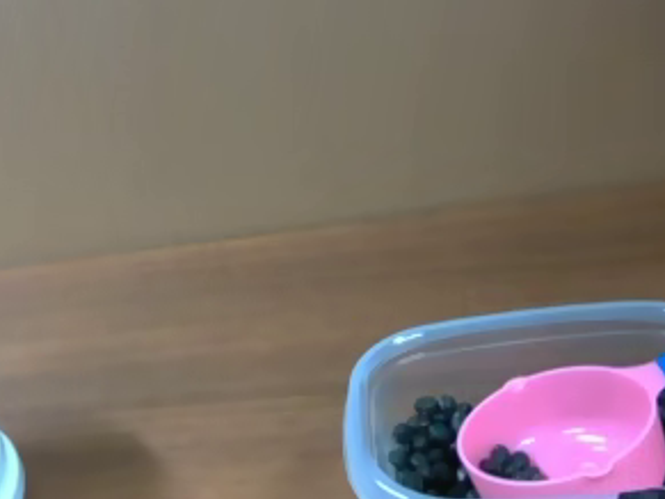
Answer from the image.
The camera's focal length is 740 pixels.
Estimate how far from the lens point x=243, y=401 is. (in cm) 42.7
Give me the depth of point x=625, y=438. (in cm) 27.2
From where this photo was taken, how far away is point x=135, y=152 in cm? 61.1
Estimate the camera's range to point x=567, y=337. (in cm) 33.1
